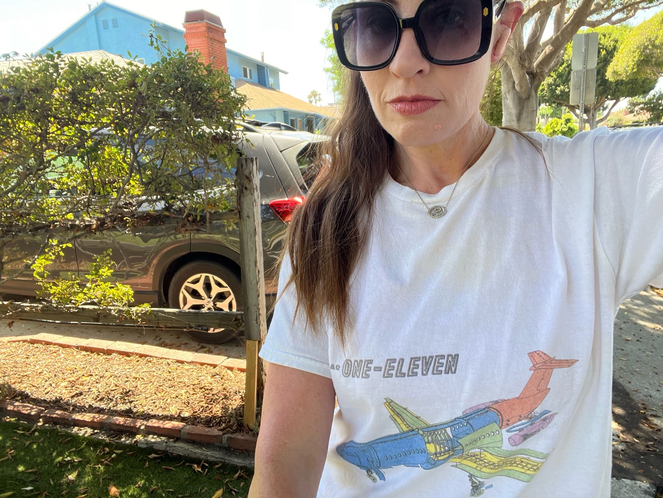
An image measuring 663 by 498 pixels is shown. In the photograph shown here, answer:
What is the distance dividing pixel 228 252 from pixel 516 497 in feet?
11.7

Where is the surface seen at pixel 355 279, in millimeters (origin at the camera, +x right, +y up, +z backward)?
(63, -79, -1175)

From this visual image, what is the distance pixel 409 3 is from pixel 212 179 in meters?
2.21

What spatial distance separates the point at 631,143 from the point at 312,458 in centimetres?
107

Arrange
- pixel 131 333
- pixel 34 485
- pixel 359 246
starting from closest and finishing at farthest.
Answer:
1. pixel 359 246
2. pixel 34 485
3. pixel 131 333

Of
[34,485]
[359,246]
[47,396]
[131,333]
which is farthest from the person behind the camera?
[131,333]

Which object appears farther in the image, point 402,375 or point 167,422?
point 167,422

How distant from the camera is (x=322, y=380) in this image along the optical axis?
1.18 meters

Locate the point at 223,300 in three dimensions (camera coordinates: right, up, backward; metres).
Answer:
(-1.05, -0.50, -4.46)

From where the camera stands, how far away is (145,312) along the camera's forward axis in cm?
334

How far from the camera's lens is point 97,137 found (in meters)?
2.97

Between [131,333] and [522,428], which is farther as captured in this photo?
[131,333]

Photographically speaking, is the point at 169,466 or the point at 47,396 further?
the point at 47,396

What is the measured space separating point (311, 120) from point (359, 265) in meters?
1.31

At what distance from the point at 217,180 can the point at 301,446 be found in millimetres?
2224

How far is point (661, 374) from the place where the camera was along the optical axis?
3920 millimetres

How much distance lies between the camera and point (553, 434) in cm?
101

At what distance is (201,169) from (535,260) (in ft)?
8.28

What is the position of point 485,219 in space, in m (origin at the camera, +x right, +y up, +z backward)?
(0.37, 0.07, -1.09)

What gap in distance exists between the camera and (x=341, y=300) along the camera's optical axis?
1.15 metres

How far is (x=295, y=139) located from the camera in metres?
4.37

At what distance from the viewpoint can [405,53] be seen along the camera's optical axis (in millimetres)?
1070

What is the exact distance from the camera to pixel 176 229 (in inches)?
123
